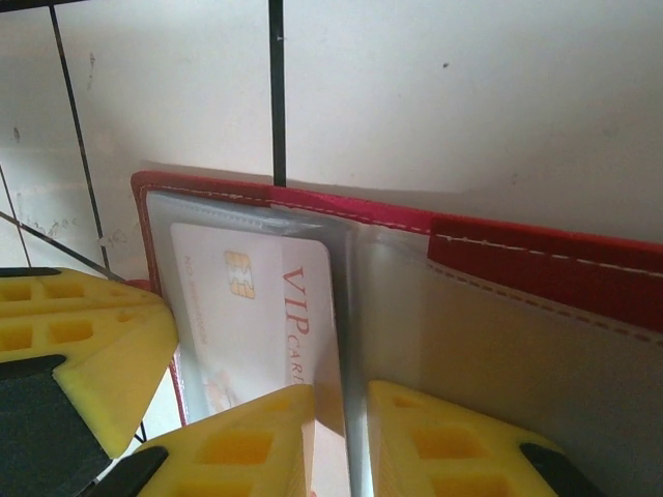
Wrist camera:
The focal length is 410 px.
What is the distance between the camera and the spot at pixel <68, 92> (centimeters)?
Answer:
about 14.3 centimeters
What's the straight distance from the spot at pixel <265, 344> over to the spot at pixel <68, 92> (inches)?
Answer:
about 4.6 inches
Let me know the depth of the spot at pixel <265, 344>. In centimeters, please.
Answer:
about 10.2 centimeters
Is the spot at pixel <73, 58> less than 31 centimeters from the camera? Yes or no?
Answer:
yes
